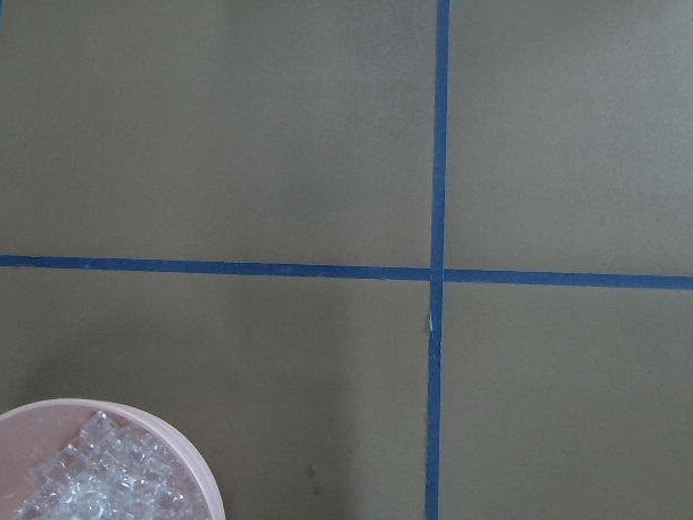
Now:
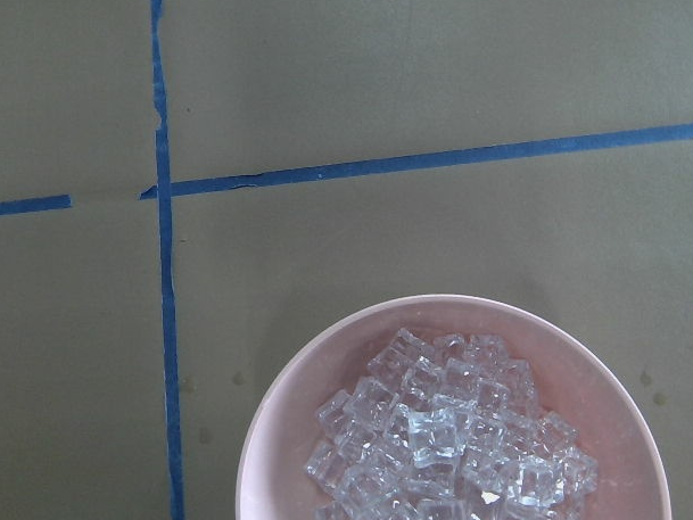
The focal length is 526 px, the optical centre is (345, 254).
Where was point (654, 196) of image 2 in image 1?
[346, 323]
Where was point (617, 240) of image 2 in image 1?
[310, 355]
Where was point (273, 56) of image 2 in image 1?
[68, 159]
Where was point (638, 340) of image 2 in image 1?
[311, 441]
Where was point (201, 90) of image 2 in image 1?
[6, 179]
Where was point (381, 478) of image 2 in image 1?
out of view
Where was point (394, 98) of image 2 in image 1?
[157, 210]
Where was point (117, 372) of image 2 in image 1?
out of view
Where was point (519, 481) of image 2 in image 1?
out of view
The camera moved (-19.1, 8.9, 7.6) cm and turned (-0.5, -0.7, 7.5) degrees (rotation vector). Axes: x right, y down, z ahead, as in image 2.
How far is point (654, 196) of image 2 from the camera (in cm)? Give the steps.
In image 1: (346, 323)
Lens distortion: small
Corrected for the turn = (346, 323) rotated by (0.5, 0.7, -7.5) degrees = (361, 317)
Parallax in x = 361 - 654 = -293 px
Pixels from centre = 361 - 345 = 16 px
Depth = (focal length × move right - pixels from centre × move ahead) / parallax = (526 × (-19.1) - 16 × 7.6) / (-293) = (-10046.6 - 121.6) / (-293) = -10168.2 / (-293) = 34.7 cm
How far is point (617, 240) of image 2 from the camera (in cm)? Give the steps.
In image 1: (310, 355)
Lens distortion: small
Corrected for the turn = (310, 355) rotated by (0.5, 0.7, -7.5) degrees = (330, 353)
Parallax in x = 330 - 617 = -287 px
Pixels from centre = 330 - 345 = -15 px
Depth = (focal length × move right - pixels from centre × move ahead) / parallax = (526 × (-19.1) - (-15) × 7.6) / (-287) = (-10046.6 - (-114)) / (-287) = -9932.6 / (-287) = 34.6 cm
